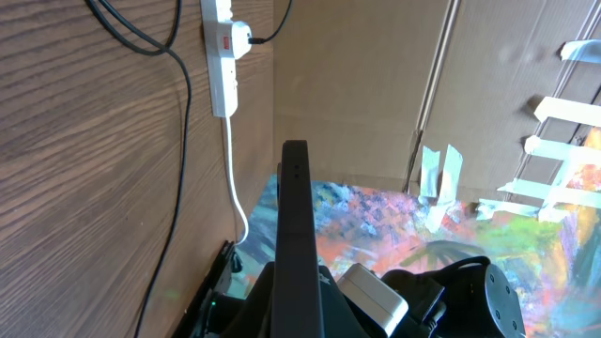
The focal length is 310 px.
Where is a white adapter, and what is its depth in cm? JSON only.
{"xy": [228, 34], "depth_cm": 42.8}
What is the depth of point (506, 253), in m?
1.00
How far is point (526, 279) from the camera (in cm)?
103.5
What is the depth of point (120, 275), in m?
0.34
